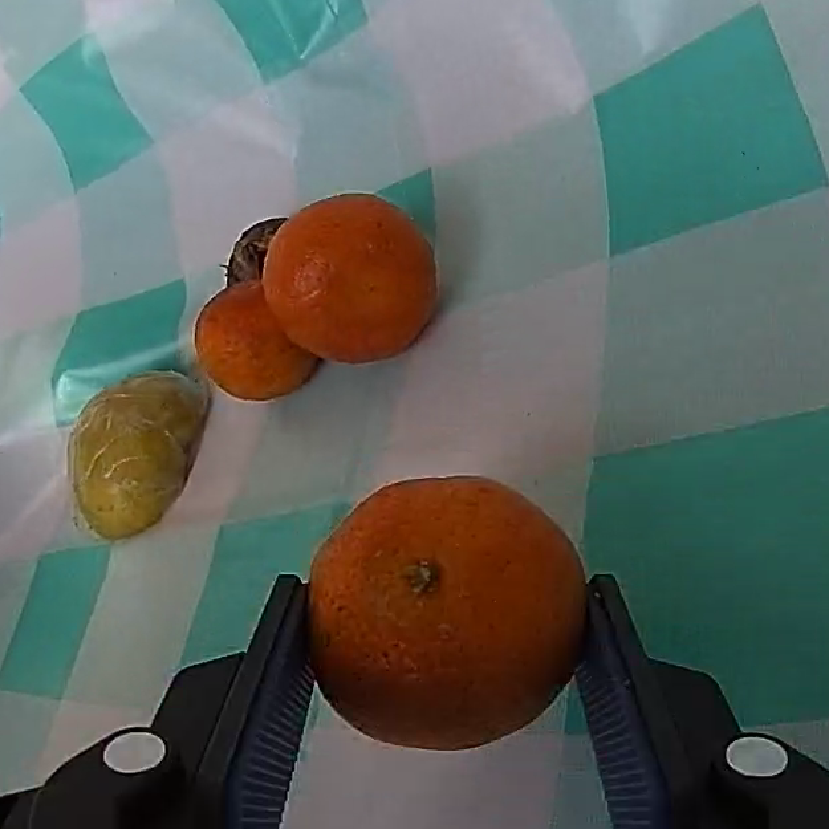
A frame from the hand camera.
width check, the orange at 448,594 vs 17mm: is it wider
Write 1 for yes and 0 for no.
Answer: 1
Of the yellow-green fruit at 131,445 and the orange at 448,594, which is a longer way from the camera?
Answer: The yellow-green fruit
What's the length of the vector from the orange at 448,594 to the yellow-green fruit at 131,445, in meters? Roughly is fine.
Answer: 0.17m
